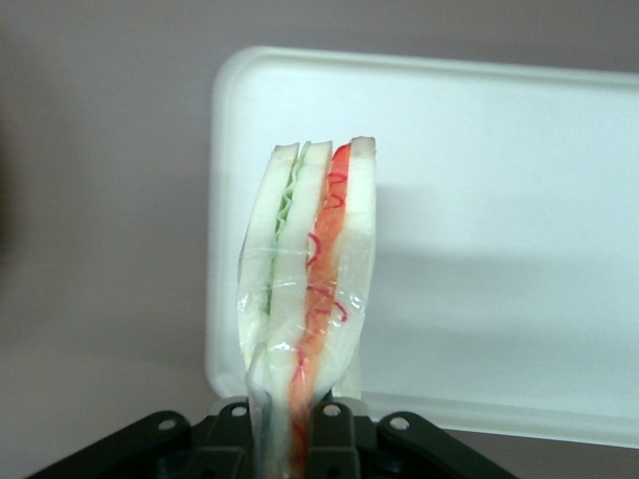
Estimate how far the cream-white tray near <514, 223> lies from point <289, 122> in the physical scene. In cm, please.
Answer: 17.7
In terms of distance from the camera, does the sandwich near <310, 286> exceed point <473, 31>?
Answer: no
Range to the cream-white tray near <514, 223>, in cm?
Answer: 29.0
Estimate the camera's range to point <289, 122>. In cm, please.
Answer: 29.1
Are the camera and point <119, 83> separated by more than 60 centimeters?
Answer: no
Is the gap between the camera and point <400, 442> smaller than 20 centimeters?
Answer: yes
